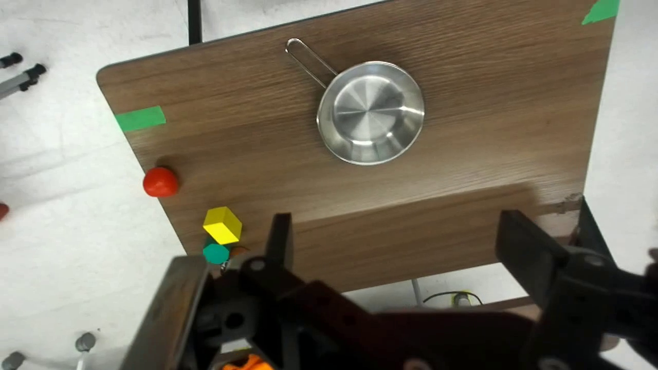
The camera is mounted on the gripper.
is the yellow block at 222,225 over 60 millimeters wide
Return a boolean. false
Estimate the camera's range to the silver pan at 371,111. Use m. 0.487 meters
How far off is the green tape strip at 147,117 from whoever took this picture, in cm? 47.5 centimeters
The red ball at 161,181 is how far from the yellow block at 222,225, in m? 0.098 meters
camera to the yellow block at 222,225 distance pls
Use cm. 52.0 centimeters
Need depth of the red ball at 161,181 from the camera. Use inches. 19.3 inches
